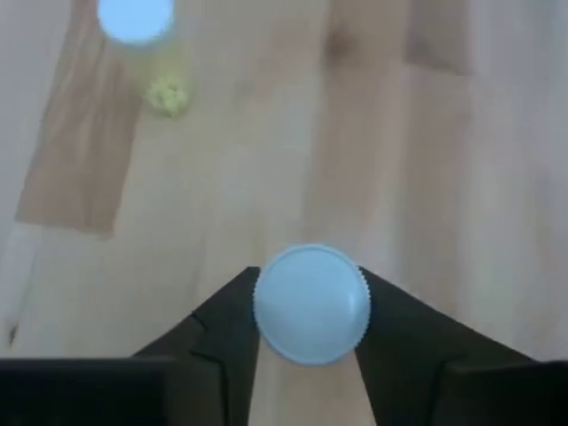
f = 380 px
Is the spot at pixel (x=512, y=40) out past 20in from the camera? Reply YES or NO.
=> NO
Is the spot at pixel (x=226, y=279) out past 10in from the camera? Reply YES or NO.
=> NO
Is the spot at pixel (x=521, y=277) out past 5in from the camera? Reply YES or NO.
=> YES
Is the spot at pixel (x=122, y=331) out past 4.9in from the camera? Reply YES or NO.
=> YES
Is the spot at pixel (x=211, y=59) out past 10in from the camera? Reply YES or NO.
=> NO
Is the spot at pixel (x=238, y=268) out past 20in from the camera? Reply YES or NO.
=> NO
